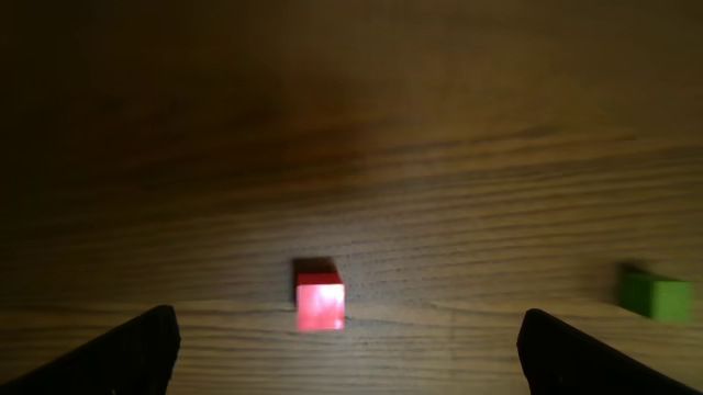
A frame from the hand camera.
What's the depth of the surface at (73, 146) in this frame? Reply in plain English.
That's 0.206 metres.
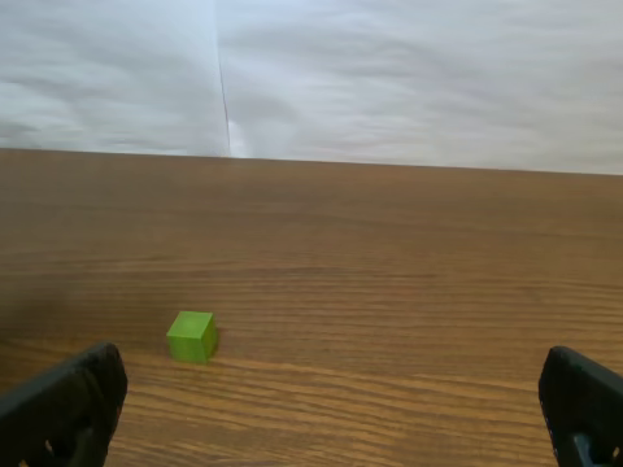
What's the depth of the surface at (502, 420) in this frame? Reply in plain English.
That's 0.270 metres.
